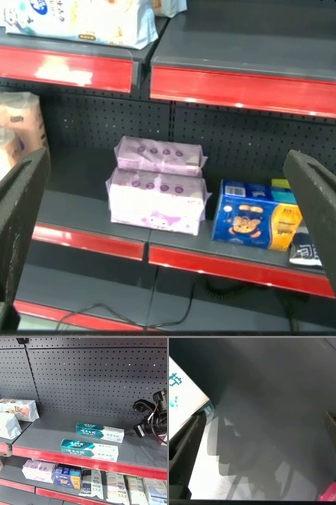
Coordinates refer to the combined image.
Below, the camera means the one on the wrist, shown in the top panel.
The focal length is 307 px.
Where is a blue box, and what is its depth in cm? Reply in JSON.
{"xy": [256, 217], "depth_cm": 60.6}
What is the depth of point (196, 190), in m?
0.65
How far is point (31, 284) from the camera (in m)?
0.91
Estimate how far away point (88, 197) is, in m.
0.74
